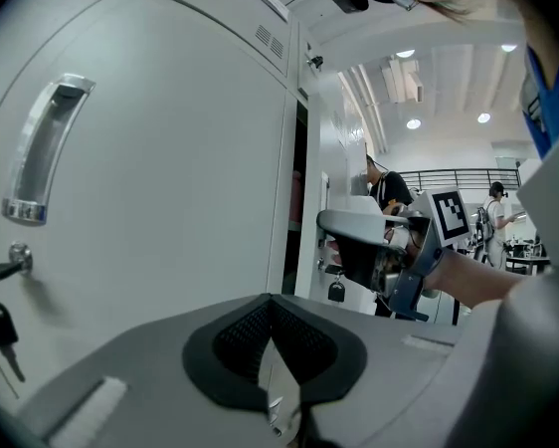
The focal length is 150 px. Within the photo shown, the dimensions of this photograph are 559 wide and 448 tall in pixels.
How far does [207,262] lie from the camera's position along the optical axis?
121 mm

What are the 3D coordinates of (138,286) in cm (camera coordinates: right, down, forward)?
(-10.1, 4.5, 7.9)

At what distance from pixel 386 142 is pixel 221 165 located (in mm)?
7423

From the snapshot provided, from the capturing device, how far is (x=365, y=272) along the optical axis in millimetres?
199

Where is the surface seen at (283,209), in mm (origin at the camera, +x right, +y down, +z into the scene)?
(6, -19, 198)

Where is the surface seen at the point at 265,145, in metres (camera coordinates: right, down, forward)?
(-0.017, -0.095, 0.170)

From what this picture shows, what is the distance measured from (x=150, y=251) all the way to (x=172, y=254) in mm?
17

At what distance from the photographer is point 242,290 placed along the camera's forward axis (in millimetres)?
150

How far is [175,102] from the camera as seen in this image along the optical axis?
89 mm

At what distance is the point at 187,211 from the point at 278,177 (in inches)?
4.69

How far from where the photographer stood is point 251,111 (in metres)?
0.151

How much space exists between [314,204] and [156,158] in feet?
0.589

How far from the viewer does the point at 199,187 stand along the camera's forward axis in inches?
4.51

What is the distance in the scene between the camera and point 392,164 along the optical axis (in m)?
4.979

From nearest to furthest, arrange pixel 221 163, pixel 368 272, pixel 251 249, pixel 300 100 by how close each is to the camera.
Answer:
pixel 221 163 < pixel 251 249 < pixel 368 272 < pixel 300 100

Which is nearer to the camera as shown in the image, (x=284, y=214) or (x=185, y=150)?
(x=185, y=150)

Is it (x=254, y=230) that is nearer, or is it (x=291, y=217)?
(x=254, y=230)

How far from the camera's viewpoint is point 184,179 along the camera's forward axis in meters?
0.104

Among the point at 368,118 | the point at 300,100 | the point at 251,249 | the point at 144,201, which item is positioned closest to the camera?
the point at 144,201

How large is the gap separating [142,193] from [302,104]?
11.53 inches

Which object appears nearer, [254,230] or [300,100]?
[254,230]

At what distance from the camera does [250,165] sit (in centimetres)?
15.4

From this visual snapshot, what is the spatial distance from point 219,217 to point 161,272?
2.61 inches
